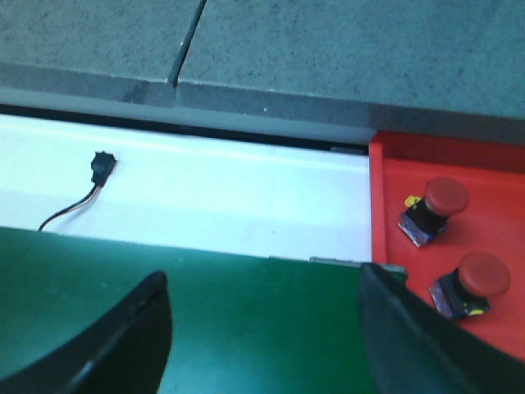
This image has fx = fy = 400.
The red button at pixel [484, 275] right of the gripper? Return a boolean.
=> True
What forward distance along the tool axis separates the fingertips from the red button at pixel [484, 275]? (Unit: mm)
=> 174 mm.
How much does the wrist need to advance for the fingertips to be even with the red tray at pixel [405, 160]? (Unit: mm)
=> 352 mm.
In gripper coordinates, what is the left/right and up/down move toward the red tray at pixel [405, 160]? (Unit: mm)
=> 162 mm to the right, 64 mm down.
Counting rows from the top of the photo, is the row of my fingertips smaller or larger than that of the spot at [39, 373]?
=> Smaller.
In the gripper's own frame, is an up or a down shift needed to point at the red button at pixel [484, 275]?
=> Down.
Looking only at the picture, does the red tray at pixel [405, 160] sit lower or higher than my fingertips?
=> Higher.
